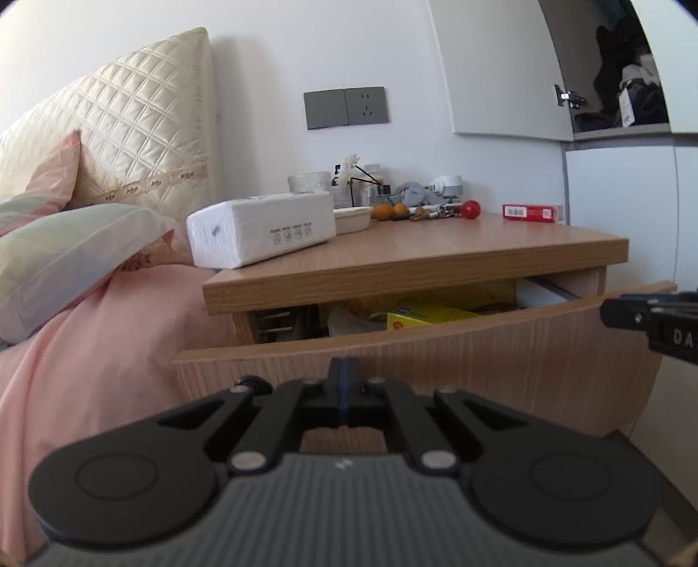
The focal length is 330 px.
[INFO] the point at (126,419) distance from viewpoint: 18.9 cm
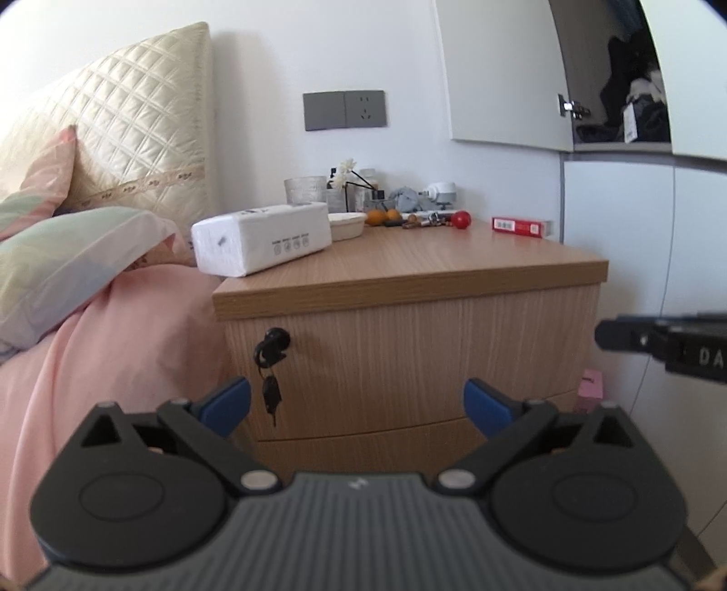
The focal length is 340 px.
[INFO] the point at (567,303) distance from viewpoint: 30.8 cm
